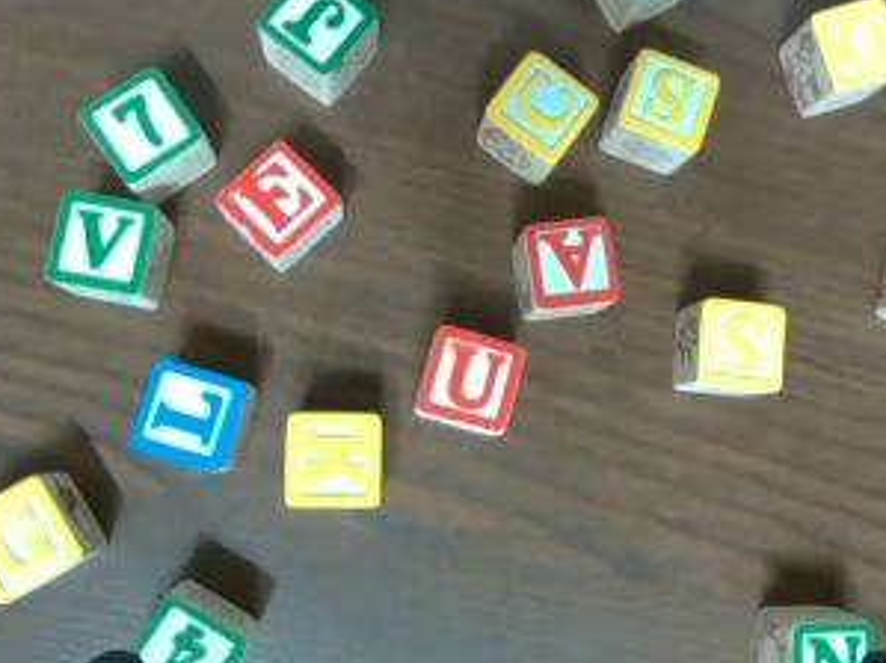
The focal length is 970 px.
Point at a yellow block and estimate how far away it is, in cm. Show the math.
Position in the image: (336, 439)
Opposite edges: (285, 460), (380, 460)
Apparent span = 380 - 285 = 95 px
Actual span ≈ 3.0 cm
Depth = focal length · actual span / apparent span = 970 · 3.0 / 95 = 30.6 cm
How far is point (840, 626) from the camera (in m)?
0.325
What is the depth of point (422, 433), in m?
0.343
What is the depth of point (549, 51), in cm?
36.0
